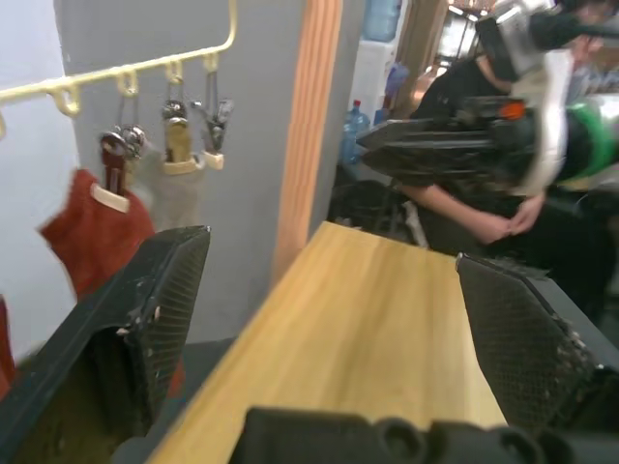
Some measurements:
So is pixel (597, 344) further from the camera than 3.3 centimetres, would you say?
yes
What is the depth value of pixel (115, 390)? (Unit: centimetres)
about 6.4 centimetres
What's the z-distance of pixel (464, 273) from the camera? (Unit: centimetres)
about 10.6 centimetres
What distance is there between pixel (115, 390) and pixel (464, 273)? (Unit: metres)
about 0.089 metres
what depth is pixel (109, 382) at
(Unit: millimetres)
about 63 millimetres
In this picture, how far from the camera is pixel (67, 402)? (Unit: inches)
about 2.2 inches
